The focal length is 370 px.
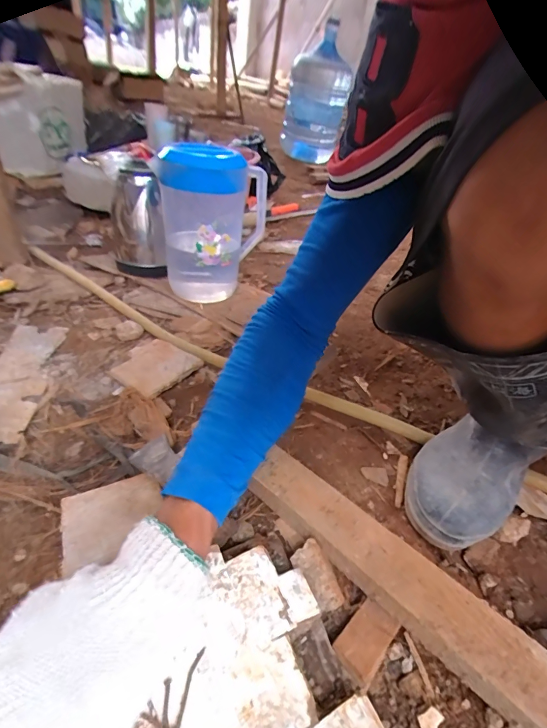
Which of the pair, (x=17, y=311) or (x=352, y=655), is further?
(x=17, y=311)

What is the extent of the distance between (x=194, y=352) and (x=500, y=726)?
0.562 meters

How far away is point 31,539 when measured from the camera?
389mm

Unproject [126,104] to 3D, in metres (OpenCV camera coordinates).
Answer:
(-0.823, -1.454, 2.068)

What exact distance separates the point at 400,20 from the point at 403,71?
2.3 centimetres

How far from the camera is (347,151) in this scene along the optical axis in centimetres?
25.0

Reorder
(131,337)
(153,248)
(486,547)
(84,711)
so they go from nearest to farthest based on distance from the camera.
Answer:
(84,711), (486,547), (131,337), (153,248)

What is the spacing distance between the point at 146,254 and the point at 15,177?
0.673m

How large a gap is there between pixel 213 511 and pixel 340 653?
0.188 m

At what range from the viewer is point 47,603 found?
0.720ft

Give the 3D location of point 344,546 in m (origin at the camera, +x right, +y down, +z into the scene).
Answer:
(0.070, 0.181, 0.364)

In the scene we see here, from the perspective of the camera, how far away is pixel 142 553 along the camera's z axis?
0.768 ft

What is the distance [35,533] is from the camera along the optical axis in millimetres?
394

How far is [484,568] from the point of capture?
0.382 m

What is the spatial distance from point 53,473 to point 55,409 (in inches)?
4.56

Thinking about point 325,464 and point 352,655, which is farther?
point 325,464

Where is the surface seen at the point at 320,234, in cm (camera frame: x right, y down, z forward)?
(3.8, -10.3, 29.4)

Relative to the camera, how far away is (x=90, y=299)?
75.9cm

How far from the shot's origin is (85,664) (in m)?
0.190

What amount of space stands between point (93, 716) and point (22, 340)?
1.927 ft

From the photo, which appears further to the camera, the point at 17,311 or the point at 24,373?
the point at 17,311

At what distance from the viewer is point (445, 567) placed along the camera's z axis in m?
0.392

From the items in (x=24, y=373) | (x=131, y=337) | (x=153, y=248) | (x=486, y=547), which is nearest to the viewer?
(x=486, y=547)
